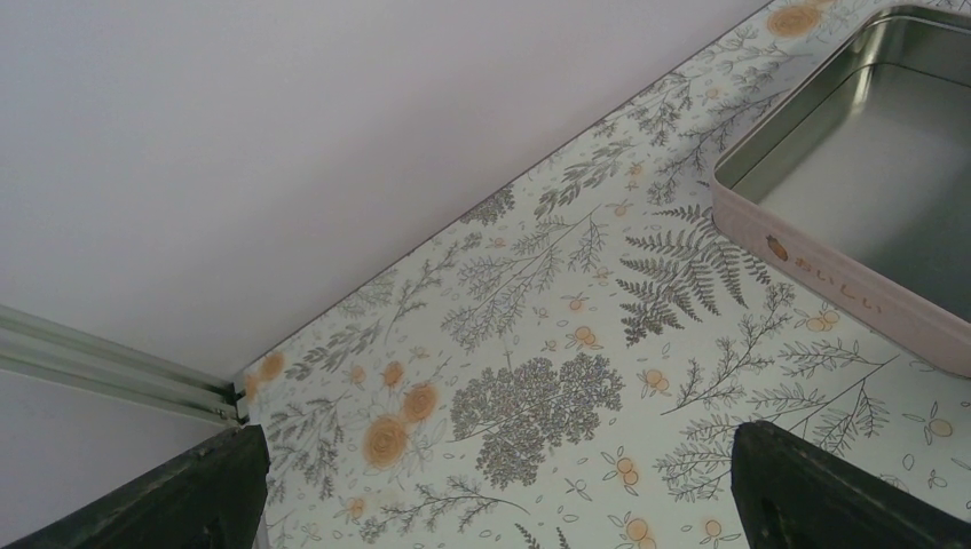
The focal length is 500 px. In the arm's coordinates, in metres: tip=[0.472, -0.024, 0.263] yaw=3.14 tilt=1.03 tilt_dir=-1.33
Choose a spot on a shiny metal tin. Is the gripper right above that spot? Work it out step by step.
Shiny metal tin: at (841, 189)
Going straight down, the gripper lands at: (659, 535)
Error right in the image: about 0.163 m
Error up in the image: about 0.210 m
Image right, in the arm's axes = (cos(yaw), sin(yaw)) = (cos(3.14), sin(3.14)) = (-1.000, 0.002)
Image up, in the arm's axes = (-sin(yaw), cos(yaw)) = (-0.002, -1.000)
Move = error right * image right + error up * image up = 0.163 * (-1.000, 0.002) + 0.210 * (-0.002, -1.000) = (-0.163, -0.210) m
New position = tip + move = (0.472, -0.024) + (-0.163, -0.210) = (0.309, -0.234) m
Distance to move = sqrt((-0.163)^2 + (-0.210)^2) = 0.266 m
Lined up (within 0.02 m)? 0.266 >= 0.02, so no
